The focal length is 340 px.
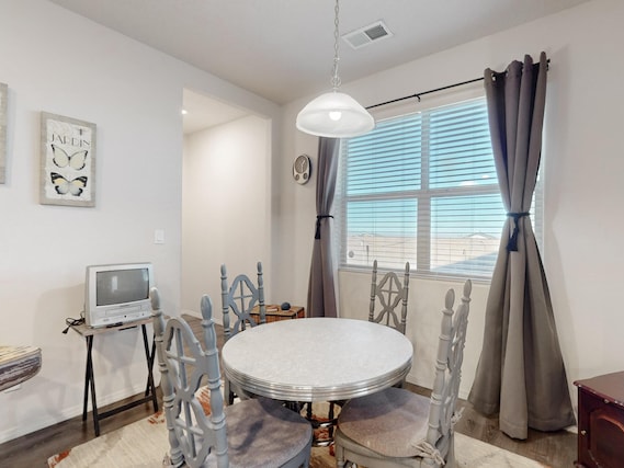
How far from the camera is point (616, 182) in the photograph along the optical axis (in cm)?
216

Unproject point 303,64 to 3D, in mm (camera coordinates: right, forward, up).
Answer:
(-83, 3003, 1514)

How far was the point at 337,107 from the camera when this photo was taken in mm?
1699

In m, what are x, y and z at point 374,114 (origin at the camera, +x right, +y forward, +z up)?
(0.59, 3.23, 1.14)

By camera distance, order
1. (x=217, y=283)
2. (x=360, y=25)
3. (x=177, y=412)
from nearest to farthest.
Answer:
1. (x=177, y=412)
2. (x=360, y=25)
3. (x=217, y=283)

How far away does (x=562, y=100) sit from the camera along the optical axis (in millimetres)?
2316

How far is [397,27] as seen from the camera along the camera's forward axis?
2.48 m

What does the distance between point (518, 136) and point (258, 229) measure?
2.76 m

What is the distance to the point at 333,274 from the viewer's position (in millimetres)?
3381

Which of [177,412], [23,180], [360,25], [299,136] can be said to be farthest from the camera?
[299,136]

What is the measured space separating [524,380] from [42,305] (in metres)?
3.18

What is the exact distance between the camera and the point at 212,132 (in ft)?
15.4

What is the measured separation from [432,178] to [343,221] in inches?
38.6

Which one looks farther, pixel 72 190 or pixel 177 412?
pixel 72 190

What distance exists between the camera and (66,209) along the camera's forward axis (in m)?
2.25

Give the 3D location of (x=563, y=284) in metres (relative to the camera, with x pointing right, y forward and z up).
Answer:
(1.67, 2.33, -0.34)

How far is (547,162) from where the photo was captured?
2375 mm

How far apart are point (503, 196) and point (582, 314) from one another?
0.89 metres

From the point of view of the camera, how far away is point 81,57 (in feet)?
7.58

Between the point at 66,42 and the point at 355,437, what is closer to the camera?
the point at 355,437

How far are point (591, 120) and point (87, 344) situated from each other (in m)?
3.66

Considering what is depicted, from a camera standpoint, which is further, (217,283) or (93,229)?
(217,283)

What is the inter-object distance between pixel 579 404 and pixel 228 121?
4.34 meters
